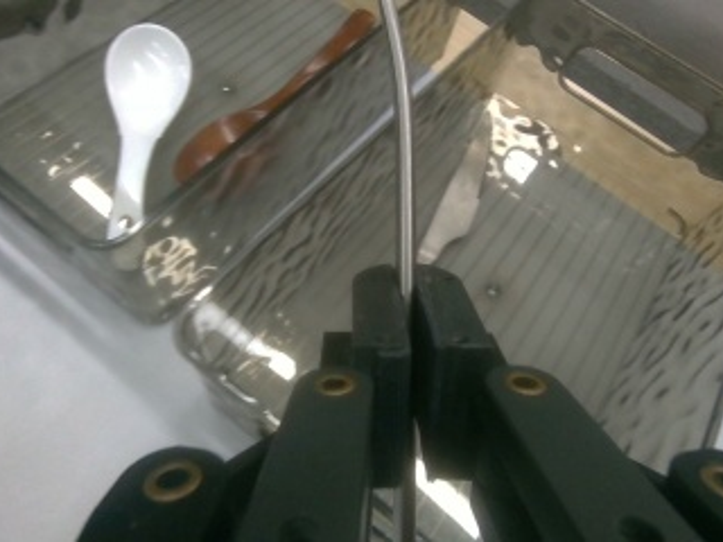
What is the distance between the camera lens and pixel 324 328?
0.749ft

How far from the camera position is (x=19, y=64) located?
24.7 cm

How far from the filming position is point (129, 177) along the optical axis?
0.227 meters

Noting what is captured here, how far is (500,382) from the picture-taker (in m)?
0.071

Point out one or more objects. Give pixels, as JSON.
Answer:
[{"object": "thin metal utensil", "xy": [401, 147]}]

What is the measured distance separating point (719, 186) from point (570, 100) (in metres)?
0.095

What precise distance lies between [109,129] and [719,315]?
29.8 centimetres

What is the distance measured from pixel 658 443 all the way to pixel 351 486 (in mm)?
169

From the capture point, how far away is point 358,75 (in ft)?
0.747

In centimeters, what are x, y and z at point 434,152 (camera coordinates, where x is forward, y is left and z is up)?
(28.5, -4.3, 6.9)

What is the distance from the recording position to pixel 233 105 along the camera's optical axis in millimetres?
277

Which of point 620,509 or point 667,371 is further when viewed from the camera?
point 667,371

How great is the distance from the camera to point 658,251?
0.935 feet

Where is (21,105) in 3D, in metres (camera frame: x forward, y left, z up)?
(0.254, 0.178, 0.087)

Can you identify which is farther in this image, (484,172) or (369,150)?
(484,172)

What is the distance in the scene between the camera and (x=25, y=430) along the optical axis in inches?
7.51

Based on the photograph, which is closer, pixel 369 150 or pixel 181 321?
pixel 181 321

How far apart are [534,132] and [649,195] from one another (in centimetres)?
7.9
